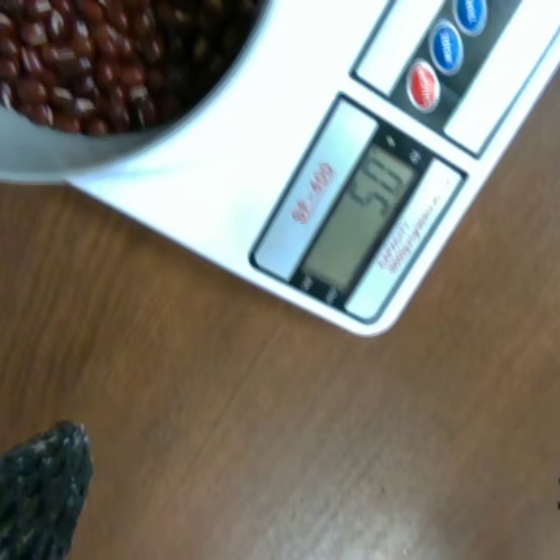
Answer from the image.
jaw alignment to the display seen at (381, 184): 17 mm right and 23 mm up.
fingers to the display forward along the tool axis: 107 mm.
